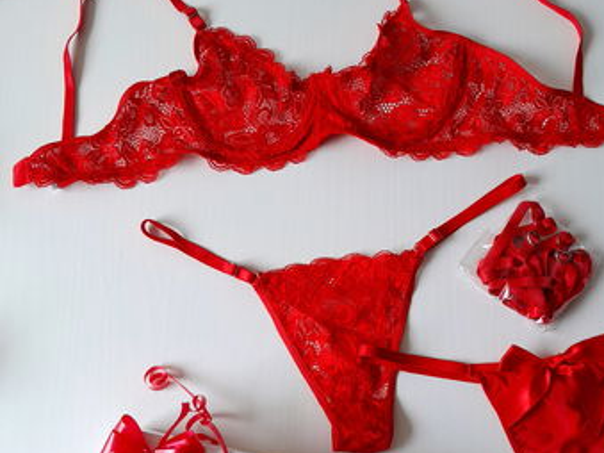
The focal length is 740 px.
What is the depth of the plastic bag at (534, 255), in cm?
64.1
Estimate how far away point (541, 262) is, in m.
0.63
